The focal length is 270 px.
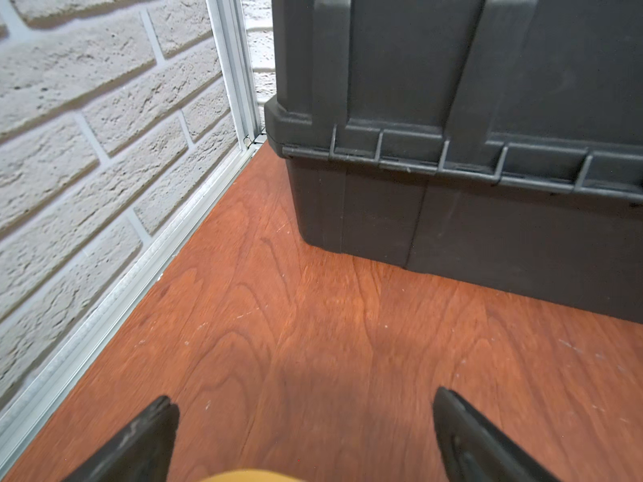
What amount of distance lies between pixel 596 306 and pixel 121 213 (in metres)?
0.417

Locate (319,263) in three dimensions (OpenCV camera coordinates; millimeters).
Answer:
(-2, 19, 240)

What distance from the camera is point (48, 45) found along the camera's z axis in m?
0.195

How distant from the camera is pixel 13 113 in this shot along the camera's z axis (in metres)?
0.182

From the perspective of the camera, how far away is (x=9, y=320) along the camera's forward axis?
0.683 feet

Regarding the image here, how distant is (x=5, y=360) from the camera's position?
0.687ft

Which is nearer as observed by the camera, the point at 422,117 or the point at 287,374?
the point at 422,117

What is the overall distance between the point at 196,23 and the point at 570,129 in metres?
0.406

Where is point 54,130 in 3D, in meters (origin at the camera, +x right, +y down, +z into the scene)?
(-0.214, -0.083, 0.207)

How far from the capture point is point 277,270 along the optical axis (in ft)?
0.780

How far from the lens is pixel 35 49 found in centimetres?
18.9

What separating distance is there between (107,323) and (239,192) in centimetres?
17.3

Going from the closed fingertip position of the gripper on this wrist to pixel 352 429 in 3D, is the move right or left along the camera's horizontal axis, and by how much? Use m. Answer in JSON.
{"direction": "right", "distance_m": 0.022}

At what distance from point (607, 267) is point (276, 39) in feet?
0.725

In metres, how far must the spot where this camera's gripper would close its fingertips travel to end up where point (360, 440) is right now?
0.080

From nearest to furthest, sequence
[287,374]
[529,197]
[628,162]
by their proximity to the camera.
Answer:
1. [628,162]
2. [529,197]
3. [287,374]

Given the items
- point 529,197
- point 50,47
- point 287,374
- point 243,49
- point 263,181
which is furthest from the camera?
point 243,49

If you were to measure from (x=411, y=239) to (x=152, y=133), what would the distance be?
0.299 m

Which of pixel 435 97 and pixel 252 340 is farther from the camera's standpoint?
pixel 252 340

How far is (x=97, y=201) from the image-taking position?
0.828 ft

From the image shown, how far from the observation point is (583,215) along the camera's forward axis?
148 mm

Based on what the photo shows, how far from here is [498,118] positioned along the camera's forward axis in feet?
0.430

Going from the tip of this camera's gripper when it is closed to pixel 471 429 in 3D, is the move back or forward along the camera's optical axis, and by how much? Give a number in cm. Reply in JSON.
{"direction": "back", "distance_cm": 1.7}

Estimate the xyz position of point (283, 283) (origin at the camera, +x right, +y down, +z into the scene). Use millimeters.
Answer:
(-33, 34, 228)

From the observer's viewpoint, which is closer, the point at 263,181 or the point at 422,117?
the point at 422,117

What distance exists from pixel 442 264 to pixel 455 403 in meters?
0.138

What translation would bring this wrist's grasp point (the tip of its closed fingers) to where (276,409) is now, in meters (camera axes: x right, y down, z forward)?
(-0.023, 0.044, 0.067)
